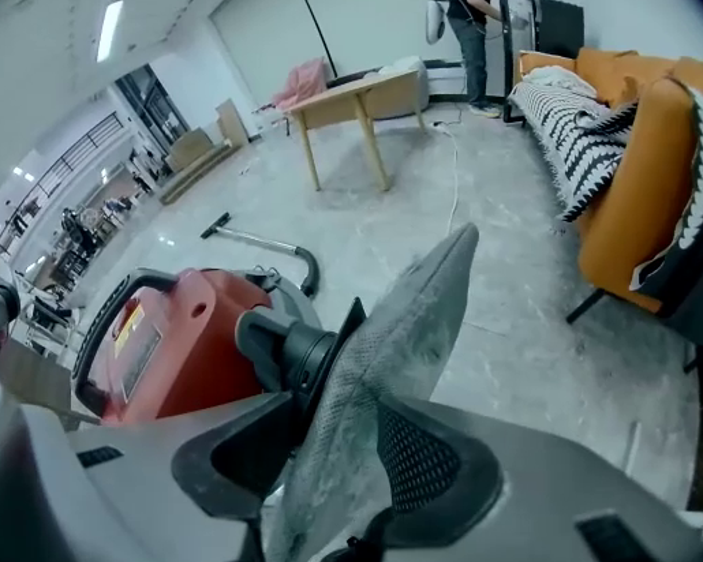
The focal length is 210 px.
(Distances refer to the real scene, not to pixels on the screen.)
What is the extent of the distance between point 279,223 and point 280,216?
0.071 metres

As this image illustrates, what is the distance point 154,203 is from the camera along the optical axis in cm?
301.8

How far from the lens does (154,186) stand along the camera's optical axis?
3.391 m

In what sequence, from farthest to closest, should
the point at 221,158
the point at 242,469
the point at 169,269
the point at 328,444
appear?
the point at 221,158, the point at 169,269, the point at 328,444, the point at 242,469

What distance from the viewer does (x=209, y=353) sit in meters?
0.101

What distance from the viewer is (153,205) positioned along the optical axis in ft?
9.868

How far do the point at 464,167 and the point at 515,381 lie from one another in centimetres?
100.1

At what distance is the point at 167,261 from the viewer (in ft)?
4.223

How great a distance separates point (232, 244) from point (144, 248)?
205.9 centimetres

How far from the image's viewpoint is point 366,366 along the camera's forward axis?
96 mm

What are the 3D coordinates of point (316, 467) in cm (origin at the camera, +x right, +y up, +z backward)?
(-1.5, -8.6, -7.3)

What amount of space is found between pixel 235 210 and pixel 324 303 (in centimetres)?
121.8

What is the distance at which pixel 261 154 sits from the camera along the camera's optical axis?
91.82 inches

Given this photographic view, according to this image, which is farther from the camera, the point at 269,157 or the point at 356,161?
the point at 269,157

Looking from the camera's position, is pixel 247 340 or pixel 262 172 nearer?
pixel 247 340

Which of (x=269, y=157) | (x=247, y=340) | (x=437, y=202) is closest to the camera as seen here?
(x=247, y=340)

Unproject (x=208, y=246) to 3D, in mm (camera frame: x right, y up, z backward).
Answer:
(-932, 242, -1163)

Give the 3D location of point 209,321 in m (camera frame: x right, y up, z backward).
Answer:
(-0.087, -0.024, -0.108)

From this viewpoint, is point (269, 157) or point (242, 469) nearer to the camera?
point (242, 469)

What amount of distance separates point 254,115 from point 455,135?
349.3 cm

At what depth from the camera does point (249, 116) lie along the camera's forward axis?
3094 mm

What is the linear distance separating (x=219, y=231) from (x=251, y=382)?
4.645 feet

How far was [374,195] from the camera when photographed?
94.7cm
